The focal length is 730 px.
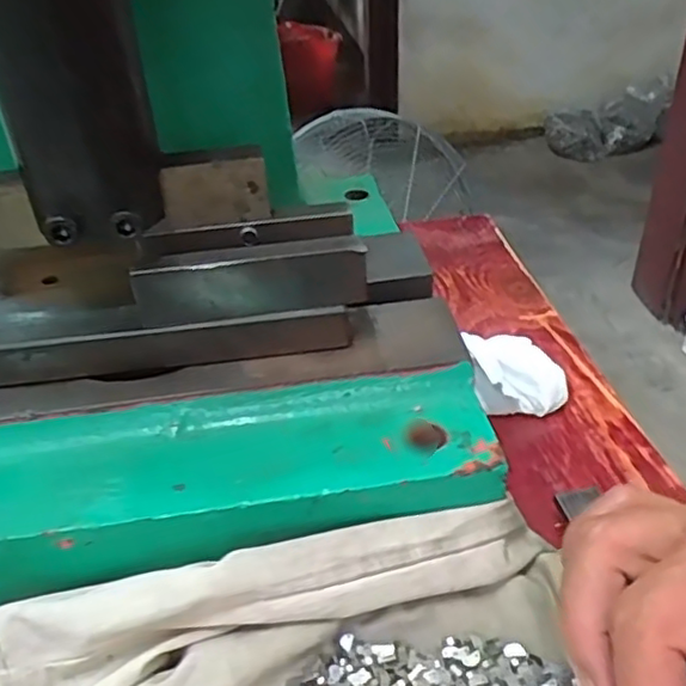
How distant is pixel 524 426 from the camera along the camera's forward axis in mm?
355

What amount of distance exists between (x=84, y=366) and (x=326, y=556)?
116 millimetres

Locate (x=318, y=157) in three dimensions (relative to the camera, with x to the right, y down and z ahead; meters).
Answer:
(-0.045, -0.338, 1.329)

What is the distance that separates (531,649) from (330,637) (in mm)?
67

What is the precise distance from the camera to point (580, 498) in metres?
0.295

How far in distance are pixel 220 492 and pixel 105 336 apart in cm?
7.3

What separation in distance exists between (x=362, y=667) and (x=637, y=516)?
9.9cm

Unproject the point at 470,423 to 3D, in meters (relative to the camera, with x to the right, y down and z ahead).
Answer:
(0.047, 0.030, 0.270)

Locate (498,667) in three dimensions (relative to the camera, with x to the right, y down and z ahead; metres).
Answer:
(0.050, 0.105, 0.236)

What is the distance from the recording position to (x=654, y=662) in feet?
0.610

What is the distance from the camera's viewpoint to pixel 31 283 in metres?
0.297

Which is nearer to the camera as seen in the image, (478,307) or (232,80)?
(232,80)

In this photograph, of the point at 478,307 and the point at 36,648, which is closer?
the point at 36,648

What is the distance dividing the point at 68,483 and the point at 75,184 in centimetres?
10.2

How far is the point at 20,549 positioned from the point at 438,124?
2780 mm

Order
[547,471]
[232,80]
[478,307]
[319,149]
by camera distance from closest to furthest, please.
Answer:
[547,471] < [232,80] < [478,307] < [319,149]

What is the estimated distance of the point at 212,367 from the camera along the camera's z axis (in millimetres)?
282

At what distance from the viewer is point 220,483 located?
251 mm

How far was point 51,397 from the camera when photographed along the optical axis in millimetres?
269

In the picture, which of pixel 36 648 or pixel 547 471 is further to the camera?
pixel 547 471

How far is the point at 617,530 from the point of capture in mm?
209

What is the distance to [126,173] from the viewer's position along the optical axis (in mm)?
256

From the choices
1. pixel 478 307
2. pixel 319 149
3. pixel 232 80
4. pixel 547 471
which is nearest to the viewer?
pixel 547 471
